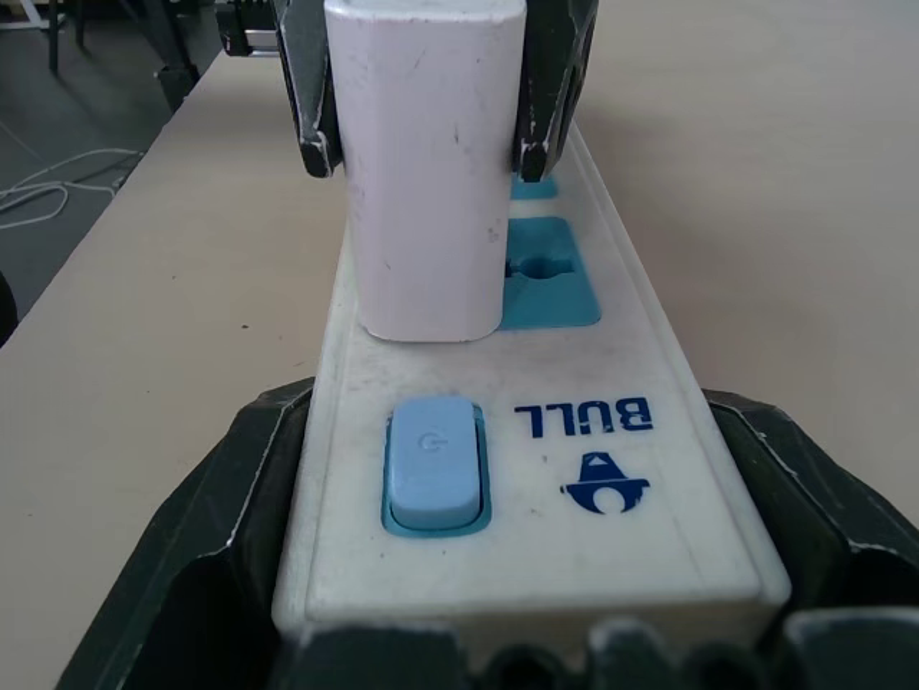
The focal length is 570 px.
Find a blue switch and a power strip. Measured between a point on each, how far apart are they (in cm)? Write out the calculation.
Blue switch: pixel (430, 465), depth: about 6.9 cm
Power strip: pixel (553, 473), depth: about 7.1 cm
Gap in the image plane: about 1.5 cm
Depth gap = 7.1 - 6.9 = 0.2 cm
Straight-line distance = sqrt(gap in the image plane^2 + depth gap^2) = sqrt(1.5^2 + 0.2^2) = 1.5 cm
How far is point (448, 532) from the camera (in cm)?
6.6
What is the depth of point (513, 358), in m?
0.086
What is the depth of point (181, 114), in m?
0.253
